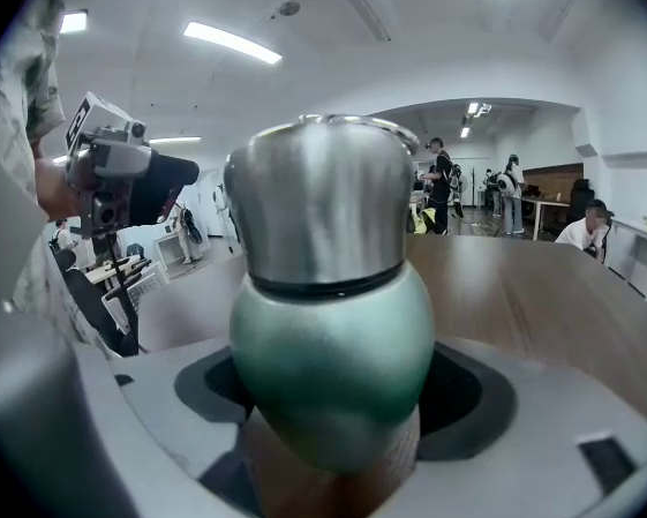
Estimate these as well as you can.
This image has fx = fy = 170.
What's the distance to the point at <322, 102> from the camera position in metres? Digits only.
Answer:
2.43
What's the distance to the point at <309, 106> from the camera position in metres? Digits only.
Answer:
2.59
What's the distance to the point at <317, 96> from the camera position in metres? Digits only.
Answer:
2.41
